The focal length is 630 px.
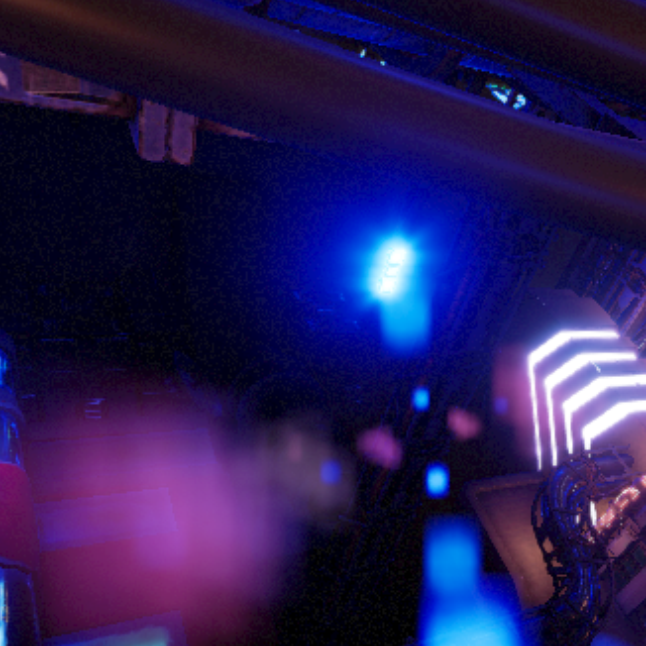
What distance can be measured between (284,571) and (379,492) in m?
27.7

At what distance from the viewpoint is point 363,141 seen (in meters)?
0.85

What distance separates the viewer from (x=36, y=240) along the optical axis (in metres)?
68.5

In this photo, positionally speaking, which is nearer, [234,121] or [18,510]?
[234,121]

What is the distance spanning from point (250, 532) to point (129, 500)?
46.6 feet

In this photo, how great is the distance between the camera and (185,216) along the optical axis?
2654 inches

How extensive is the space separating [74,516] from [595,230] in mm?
41232

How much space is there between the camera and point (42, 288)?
2736 inches

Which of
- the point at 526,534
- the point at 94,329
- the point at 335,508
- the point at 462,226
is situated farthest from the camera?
the point at 94,329

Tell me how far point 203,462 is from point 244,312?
2589 cm

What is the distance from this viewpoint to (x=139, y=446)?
43.1 m

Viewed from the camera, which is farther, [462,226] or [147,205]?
[147,205]

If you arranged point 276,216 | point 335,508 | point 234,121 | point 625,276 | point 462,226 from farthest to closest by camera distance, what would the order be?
1. point 276,216
2. point 625,276
3. point 335,508
4. point 462,226
5. point 234,121

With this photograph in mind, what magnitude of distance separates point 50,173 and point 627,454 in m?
55.4

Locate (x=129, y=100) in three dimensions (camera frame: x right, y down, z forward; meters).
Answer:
(-0.56, -0.64, 2.19)

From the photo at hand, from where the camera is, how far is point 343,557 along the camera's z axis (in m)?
32.0

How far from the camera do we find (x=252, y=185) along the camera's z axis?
70.9 m

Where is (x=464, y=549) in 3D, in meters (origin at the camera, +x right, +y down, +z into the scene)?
(10.19, 16.43, 42.98)

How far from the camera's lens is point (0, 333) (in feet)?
124

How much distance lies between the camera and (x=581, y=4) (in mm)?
938

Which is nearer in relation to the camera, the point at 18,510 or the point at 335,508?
the point at 18,510

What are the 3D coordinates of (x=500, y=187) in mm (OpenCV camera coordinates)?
(244, -180, 877)

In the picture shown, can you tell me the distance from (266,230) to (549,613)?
56.0 metres
